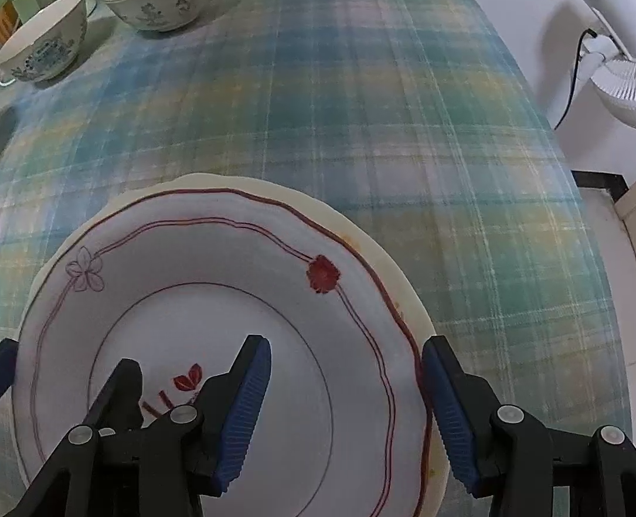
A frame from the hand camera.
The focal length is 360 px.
Input: quick q: the surface at column 627, row 309 farther from cam than the surface at column 121, row 336? (yes/no)
Output: yes
Input: Along the viewing direction, how far away is the surface at column 502, row 452 (millimetres)?
Output: roughly 62mm
Input: Looking at this photo, would you say the surface at column 318, row 84 is nearer to the camera than the surface at column 545, row 192? (yes/no)
Output: no
Input: distance camera the surface at column 82, row 184
(Unit: millimetres)
Output: roughly 220mm
Input: Say how far the surface at column 545, row 192 is from the surface at column 309, row 235. (Unit: millimetres)
Output: roughly 164mm
Input: In three-dimensional space, how far apart are the surface at column 121, row 336 and the surface at column 502, row 452 (millimetres)?
Output: roughly 146mm
